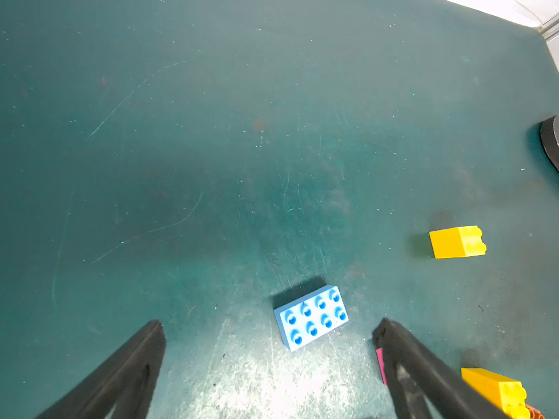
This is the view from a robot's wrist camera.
[request] If a scanner moves across this frame right to left, which of the long blue plastic brick near (311, 316) or the yellow brick near (457, 242) gets scanned earlier?
[reply] the yellow brick
[request] Using only one horizontal arrow key, which one, left or right, walks a crosshair from the long blue plastic brick near (311, 316) onto the yellow brick near (457, 242)?
[reply] right
[request] If objects in the photo were listed from top to bottom, which of the yellow brick near (457, 242) or the long blue plastic brick near (311, 316) would come later?
[reply] the long blue plastic brick
